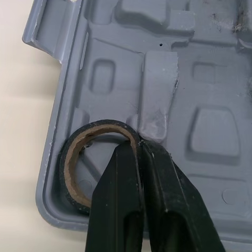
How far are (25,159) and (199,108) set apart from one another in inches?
4.06

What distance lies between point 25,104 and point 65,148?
0.051 metres

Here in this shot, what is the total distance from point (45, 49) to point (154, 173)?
7.9cm

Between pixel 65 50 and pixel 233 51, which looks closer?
pixel 65 50

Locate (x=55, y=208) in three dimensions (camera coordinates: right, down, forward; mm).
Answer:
(-30, 36, 88)

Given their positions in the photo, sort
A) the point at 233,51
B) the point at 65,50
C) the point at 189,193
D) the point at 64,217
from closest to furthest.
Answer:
the point at 189,193 → the point at 64,217 → the point at 65,50 → the point at 233,51

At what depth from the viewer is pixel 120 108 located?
0.114 meters

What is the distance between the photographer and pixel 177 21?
0.126 m

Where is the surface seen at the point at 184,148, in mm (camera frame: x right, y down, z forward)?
(31, 12, 110)

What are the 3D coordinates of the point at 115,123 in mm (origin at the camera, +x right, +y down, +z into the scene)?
(-5, -1, 102)

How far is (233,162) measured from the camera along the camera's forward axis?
10.9 cm

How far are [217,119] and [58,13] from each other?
10.5cm

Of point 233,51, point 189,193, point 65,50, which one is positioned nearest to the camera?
point 189,193

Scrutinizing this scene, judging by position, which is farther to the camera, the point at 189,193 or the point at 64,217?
the point at 64,217

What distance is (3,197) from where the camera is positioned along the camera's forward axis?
0.110m

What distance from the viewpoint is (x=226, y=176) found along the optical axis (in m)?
0.108

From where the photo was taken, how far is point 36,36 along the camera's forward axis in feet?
0.321

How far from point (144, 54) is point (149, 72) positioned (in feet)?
0.061

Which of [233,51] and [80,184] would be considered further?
[233,51]

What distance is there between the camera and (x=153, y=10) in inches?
4.82

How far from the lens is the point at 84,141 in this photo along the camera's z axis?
0.100 meters

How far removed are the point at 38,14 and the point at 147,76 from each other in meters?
0.063

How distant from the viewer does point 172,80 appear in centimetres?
11.1
